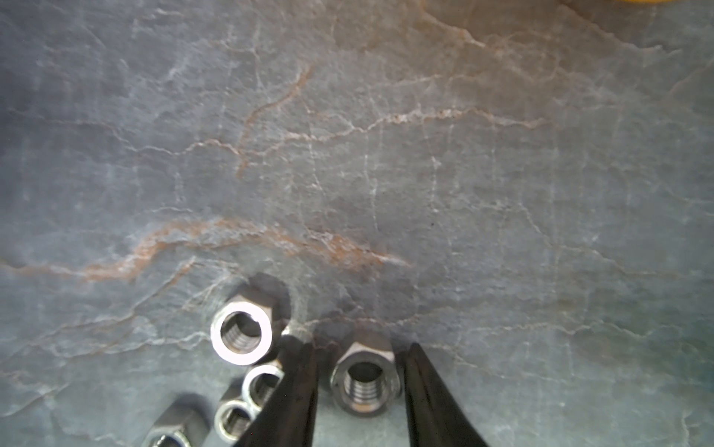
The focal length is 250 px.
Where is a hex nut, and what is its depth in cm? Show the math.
Location: (246, 325)
Opposite edges: (218, 311), (273, 343)
Size in pixels = √((273 - 218)² + (343 - 311)²) = 64 px
Physical size ≈ 2.2 cm
Distance = focal length × physical size / size in pixels = 250 × 2.2 / 64 = 8.6 cm
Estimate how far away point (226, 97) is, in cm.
8.8
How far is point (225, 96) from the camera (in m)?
0.088
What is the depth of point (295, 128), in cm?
8.9
